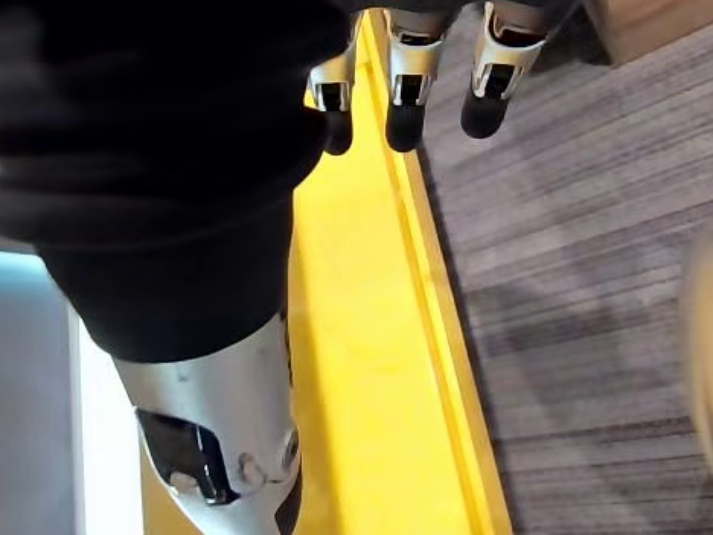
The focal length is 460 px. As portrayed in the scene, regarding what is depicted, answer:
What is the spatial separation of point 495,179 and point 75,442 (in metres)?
0.861

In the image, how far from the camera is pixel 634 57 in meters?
0.573

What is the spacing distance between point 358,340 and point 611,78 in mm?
460

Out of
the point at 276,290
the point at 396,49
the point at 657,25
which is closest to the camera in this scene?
the point at 276,290

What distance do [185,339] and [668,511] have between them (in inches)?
24.26

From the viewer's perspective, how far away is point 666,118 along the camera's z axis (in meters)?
0.553

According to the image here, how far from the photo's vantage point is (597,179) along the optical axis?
0.581 meters

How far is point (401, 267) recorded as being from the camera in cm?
45.9

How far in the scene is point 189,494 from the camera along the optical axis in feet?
0.252

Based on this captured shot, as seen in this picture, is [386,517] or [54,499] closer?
[386,517]

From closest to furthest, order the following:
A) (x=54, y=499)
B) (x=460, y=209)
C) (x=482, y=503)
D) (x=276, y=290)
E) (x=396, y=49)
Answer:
(x=276, y=290) < (x=396, y=49) < (x=482, y=503) < (x=460, y=209) < (x=54, y=499)

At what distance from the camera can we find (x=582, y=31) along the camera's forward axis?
0.609 m

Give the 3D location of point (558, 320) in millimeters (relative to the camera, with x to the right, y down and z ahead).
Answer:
(247, 64, 582)

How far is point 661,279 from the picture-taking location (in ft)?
1.756

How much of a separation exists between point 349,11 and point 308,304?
452 millimetres

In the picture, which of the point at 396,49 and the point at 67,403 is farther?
the point at 67,403

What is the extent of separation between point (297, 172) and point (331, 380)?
1.432 ft

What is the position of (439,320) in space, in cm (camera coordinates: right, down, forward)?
(7.7, 4.9, 43.6)

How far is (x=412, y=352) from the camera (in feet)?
1.443

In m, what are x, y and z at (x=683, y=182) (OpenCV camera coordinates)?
(0.368, -0.097, 0.536)

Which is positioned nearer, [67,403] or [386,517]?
[386,517]

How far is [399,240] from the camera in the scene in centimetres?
46.3

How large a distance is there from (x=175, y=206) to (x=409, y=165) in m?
0.458
